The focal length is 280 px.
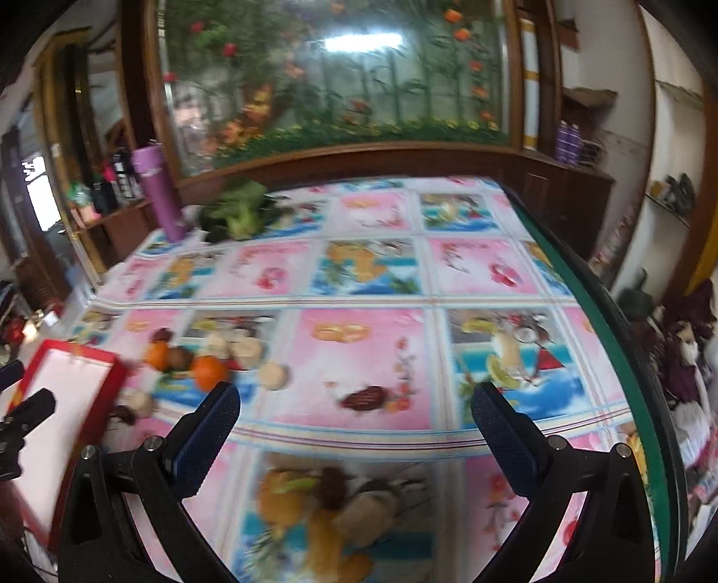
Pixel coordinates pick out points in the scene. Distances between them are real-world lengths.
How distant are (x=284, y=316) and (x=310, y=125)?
1.194 meters

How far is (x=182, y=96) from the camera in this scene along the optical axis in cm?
91.3

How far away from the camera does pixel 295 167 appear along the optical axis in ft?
3.730

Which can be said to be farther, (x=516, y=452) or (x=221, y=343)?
(x=221, y=343)

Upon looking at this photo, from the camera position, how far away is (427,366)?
21.8 cm

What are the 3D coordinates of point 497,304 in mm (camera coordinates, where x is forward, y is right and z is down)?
(262, 148, 2)

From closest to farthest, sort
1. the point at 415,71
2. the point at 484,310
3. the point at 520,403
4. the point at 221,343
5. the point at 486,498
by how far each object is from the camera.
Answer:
the point at 486,498, the point at 520,403, the point at 221,343, the point at 484,310, the point at 415,71

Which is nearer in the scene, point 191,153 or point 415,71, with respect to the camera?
point 415,71

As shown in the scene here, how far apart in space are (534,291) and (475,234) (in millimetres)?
139

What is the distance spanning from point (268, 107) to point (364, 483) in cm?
138.9

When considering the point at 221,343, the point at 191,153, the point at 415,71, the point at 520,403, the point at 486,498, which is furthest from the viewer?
the point at 191,153

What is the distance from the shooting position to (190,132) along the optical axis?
1.064m

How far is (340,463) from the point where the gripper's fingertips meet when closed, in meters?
0.081

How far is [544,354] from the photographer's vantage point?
8.15 inches

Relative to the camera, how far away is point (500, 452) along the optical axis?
7.7 centimetres

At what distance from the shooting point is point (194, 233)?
497mm

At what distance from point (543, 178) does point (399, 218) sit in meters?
1.100

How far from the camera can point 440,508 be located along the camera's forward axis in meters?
0.132

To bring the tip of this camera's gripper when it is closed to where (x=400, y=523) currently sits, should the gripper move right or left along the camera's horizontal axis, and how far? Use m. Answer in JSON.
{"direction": "right", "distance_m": 0.027}

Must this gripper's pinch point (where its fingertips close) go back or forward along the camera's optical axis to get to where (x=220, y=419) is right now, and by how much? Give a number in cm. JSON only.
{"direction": "back", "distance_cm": 4.2}

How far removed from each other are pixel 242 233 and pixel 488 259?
370 mm

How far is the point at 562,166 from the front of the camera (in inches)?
35.45

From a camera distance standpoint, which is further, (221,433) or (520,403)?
(520,403)

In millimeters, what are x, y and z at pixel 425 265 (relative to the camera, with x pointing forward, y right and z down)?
(326, 85, -46)

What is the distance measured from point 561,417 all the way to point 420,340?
0.144 meters

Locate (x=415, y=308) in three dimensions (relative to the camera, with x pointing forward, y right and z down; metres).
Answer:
(0.271, 0.059, 0.005)

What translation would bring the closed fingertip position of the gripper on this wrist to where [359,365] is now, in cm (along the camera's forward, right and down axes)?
(9.7, 0.2, 1.6)
